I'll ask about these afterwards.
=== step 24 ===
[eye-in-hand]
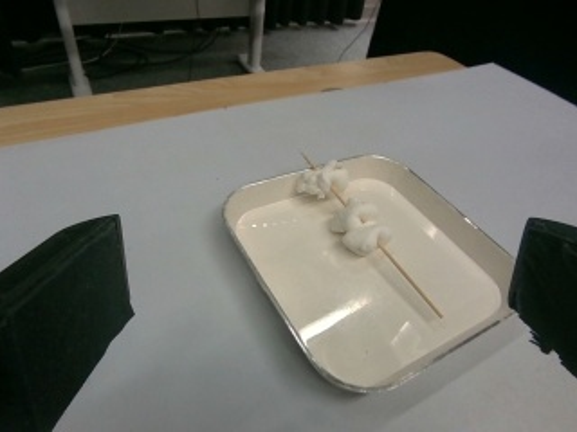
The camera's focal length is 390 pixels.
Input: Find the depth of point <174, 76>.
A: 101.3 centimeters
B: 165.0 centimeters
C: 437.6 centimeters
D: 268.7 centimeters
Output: B
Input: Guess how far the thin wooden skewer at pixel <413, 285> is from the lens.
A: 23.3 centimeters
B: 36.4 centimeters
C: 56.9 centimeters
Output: A
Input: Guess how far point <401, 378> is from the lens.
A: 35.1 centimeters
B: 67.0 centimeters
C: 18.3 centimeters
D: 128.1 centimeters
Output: C
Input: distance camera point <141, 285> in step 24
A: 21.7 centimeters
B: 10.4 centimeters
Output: A
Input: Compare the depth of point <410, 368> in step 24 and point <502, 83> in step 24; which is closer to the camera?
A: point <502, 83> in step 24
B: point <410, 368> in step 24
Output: B
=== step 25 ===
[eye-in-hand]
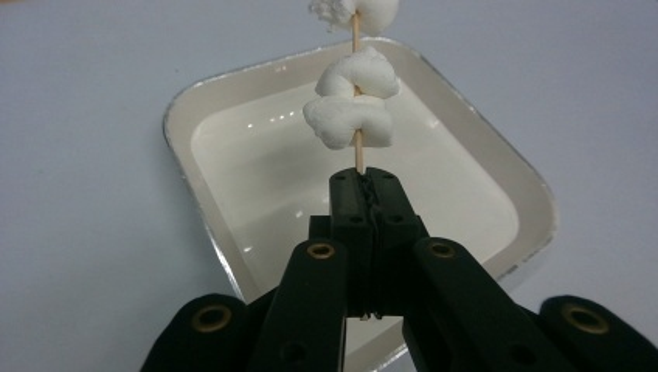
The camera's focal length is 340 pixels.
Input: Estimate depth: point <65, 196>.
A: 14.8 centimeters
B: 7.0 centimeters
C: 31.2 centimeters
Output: A
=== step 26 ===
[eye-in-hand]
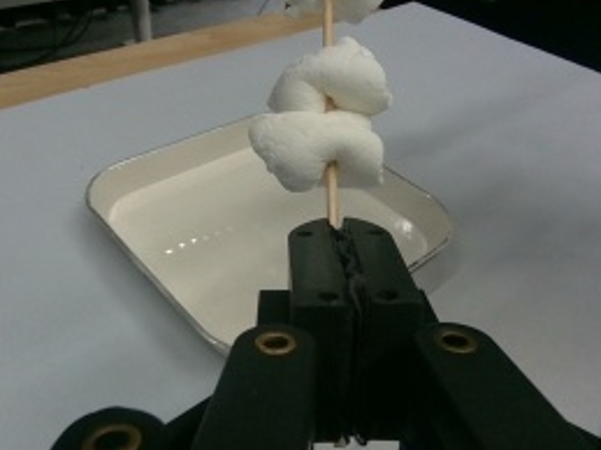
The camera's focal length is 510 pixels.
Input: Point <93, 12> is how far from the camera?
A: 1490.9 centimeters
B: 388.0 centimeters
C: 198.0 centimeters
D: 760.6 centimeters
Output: C
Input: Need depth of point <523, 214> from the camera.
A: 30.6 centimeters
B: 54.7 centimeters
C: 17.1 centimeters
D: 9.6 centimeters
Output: A
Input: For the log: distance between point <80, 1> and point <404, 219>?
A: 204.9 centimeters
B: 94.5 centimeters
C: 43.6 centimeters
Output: A
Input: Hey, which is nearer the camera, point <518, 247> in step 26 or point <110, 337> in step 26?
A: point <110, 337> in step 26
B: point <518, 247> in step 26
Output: A
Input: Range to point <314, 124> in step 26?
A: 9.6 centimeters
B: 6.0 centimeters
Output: A
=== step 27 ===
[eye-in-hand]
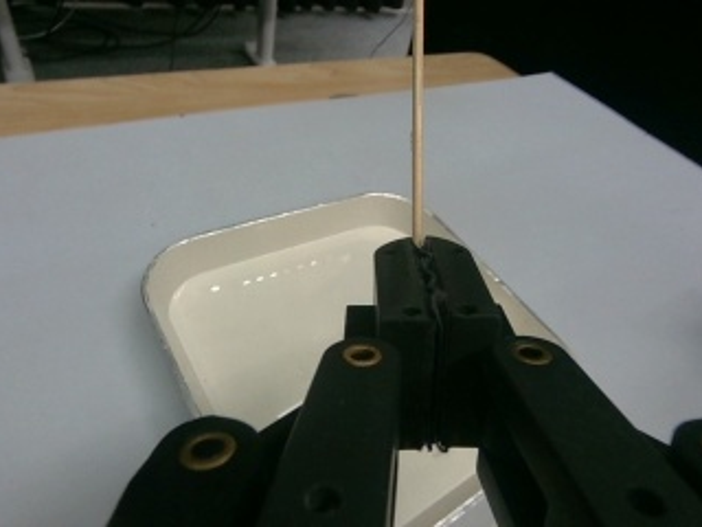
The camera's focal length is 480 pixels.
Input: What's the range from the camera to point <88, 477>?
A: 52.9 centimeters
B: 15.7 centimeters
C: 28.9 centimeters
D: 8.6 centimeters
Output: B
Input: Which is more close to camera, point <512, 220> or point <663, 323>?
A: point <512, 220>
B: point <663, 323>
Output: B
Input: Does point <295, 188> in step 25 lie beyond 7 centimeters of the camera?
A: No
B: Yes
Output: B
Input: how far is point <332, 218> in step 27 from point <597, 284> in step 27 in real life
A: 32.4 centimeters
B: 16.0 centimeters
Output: B
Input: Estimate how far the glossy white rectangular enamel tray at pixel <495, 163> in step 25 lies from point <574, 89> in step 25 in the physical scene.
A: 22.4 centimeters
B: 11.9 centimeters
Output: B
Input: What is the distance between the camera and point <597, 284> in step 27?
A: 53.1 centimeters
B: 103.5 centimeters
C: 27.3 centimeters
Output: C
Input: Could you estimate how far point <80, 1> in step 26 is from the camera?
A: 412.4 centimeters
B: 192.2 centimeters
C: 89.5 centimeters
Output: B
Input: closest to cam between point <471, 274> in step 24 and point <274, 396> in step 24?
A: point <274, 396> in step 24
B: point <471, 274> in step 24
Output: A
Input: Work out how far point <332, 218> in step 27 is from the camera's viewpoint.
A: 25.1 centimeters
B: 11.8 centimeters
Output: A
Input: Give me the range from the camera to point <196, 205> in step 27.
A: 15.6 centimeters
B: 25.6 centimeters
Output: B
